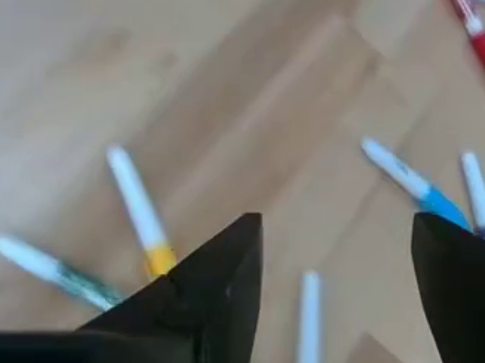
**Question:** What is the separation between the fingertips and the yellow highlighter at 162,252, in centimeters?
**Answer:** It measures 14.5 cm.

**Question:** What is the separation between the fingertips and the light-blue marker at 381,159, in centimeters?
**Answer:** It measures 19.2 cm.

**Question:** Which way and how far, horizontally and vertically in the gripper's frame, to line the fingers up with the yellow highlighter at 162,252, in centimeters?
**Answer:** The gripper should go 7.6 cm to the left and 6.7 cm down.

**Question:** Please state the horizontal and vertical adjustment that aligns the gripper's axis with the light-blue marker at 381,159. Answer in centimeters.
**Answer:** The sideways and vertical offset from the gripper's axis to the light-blue marker at 381,159 is 4.1 cm to the right and 4.9 cm down.

